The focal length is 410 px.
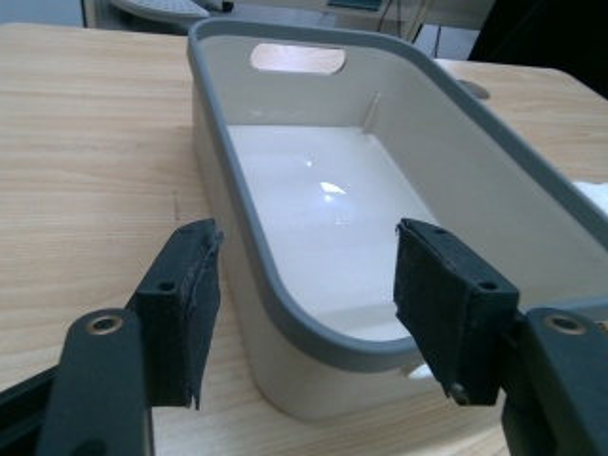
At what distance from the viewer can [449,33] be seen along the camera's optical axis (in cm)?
186.4

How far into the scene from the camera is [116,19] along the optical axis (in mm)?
1699

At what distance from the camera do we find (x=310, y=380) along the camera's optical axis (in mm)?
167

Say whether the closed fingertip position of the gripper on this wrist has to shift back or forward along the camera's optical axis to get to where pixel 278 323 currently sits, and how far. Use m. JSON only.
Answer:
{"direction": "forward", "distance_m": 0.030}

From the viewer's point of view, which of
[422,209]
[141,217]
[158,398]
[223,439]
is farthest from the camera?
[422,209]

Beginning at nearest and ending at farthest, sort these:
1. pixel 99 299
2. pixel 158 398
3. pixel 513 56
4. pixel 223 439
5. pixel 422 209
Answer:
pixel 158 398
pixel 223 439
pixel 99 299
pixel 422 209
pixel 513 56

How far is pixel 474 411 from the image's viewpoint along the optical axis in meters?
0.230

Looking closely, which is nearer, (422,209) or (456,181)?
(456,181)

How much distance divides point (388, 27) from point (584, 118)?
1256mm

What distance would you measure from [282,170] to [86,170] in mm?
147

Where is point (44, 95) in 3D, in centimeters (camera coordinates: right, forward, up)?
(-21.7, 32.5, 11.1)

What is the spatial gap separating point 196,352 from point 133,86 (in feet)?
1.167

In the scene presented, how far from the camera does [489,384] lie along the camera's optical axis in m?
0.078

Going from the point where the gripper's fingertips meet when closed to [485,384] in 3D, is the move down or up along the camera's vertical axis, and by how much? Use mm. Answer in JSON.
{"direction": "down", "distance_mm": 21}

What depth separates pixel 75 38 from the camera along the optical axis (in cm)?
40.2

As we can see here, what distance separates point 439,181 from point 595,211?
11.2cm

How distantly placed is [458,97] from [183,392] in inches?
11.89

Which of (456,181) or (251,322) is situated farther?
(456,181)

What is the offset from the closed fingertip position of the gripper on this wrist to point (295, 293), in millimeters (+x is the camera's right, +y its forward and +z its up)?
(-5, 140, -33)

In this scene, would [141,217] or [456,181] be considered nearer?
[141,217]

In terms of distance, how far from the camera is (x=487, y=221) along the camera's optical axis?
11.54 inches

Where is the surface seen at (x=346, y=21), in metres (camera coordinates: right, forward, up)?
(0.194, 1.940, 0.961)

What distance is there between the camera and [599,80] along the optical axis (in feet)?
3.907

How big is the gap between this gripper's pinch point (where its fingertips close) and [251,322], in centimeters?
9.5

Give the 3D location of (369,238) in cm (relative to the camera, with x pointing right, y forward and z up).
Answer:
(4.7, 30.5, -0.8)

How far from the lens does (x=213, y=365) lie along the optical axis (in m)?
0.208

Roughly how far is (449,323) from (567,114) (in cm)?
60.9
